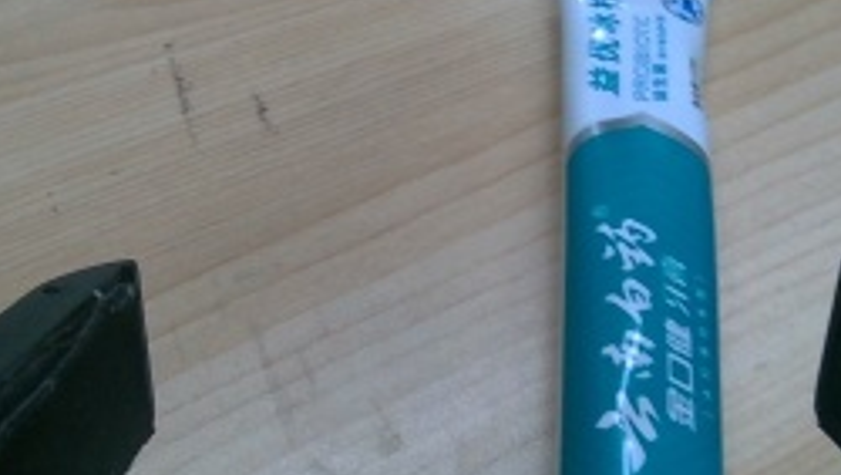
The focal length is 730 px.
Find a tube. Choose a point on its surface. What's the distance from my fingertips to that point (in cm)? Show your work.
Where the fingertips would meet: at (466, 294), depth ~ 11.4 cm
Tube: at (640, 348), depth ~ 14.7 cm
Forward = object depth - fingertip depth = 14.7 - 11.4 = 3.3 cm
Right of the fingertips ~ 3.8 cm
Down from the fingertips ~ 1.3 cm
Distance = sqrt(forward**2 + right**2 + down**2) = sqrt(3.3**2 + 3.8**2 + 1.3**2) = 5.2 cm
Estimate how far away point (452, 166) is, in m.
0.199
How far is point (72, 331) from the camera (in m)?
0.074
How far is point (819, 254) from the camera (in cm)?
17.7
